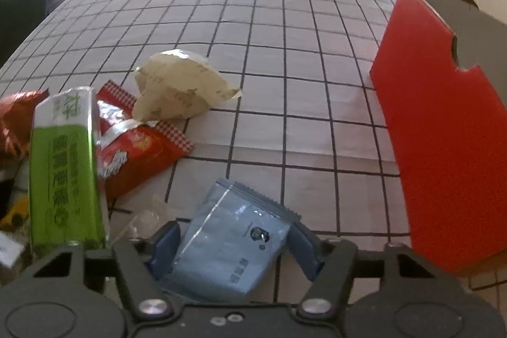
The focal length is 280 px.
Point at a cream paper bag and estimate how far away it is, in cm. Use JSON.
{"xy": [179, 91], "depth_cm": 19.6}
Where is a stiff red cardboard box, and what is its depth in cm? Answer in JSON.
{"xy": [457, 150], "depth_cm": 12.0}
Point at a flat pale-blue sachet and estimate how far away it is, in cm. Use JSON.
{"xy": [231, 243], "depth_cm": 12.8}
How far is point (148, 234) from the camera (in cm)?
17.2
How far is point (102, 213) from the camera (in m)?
0.142
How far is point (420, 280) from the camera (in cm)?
5.8
